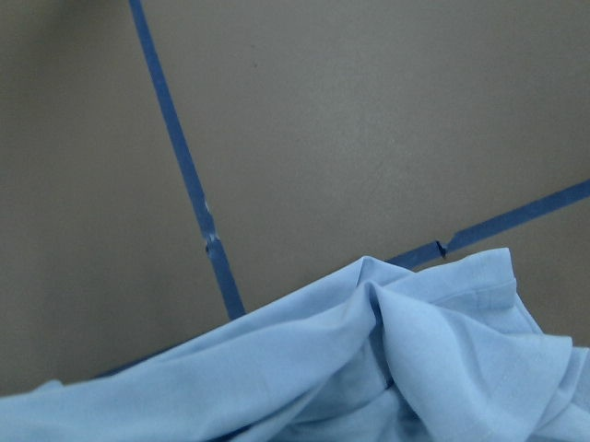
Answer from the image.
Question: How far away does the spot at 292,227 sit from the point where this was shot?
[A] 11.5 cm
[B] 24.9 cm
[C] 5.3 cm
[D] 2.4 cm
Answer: B

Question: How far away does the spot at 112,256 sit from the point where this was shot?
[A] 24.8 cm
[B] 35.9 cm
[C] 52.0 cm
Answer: A

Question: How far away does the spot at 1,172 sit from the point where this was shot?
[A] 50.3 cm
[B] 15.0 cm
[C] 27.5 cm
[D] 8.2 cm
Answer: C

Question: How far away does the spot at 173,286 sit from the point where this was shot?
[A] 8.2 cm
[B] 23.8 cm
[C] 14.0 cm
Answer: B

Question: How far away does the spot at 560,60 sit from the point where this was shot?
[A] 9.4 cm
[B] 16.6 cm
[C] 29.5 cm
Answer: C

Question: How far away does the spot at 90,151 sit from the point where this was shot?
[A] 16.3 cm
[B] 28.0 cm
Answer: B

